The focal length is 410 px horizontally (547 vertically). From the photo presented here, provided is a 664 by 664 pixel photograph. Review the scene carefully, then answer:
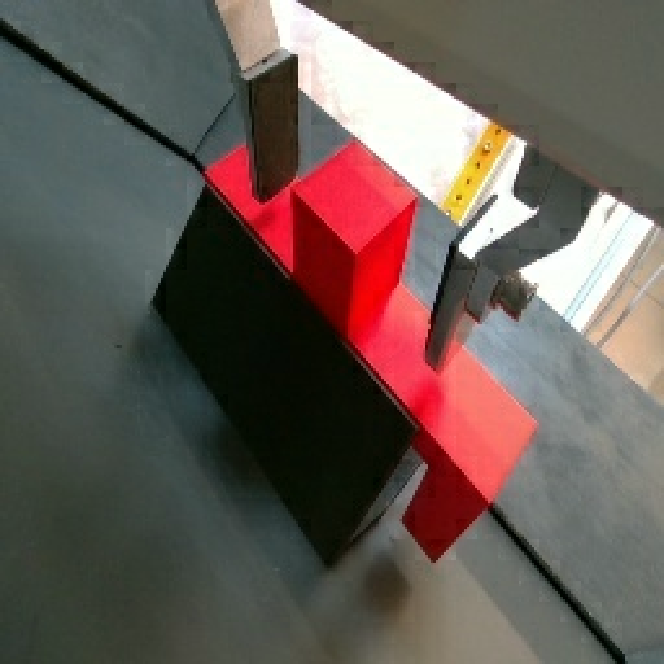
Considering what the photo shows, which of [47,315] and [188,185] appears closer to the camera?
[47,315]

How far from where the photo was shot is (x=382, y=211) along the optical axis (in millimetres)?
130

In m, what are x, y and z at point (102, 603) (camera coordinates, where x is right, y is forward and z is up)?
(-0.046, 0.083, -0.041)

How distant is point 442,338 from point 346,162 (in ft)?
0.185

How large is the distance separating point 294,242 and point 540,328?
359 mm

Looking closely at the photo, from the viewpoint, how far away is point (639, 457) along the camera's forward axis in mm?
358

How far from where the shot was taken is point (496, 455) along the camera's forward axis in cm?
13.2

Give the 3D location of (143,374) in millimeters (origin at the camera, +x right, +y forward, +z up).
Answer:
(-65, 145, -11)

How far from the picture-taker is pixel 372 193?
134mm

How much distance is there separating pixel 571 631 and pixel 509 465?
0.204 meters

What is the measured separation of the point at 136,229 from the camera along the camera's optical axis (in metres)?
0.237

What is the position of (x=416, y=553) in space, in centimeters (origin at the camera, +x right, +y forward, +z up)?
(4.4, 19.3, -7.9)

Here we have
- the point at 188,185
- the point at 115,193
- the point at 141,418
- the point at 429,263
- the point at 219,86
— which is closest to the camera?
the point at 141,418

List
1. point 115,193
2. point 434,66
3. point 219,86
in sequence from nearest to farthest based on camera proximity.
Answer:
point 434,66, point 115,193, point 219,86

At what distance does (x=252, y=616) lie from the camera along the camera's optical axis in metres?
0.105

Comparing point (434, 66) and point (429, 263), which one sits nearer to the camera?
point (434, 66)

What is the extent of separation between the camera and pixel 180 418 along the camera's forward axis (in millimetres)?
142

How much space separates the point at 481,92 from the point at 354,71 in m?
0.620

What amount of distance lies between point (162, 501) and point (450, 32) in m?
0.107

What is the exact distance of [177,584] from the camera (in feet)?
0.319

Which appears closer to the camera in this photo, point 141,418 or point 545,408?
point 141,418

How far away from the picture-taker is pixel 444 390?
14.1 cm

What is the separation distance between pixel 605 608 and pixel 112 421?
35.1cm
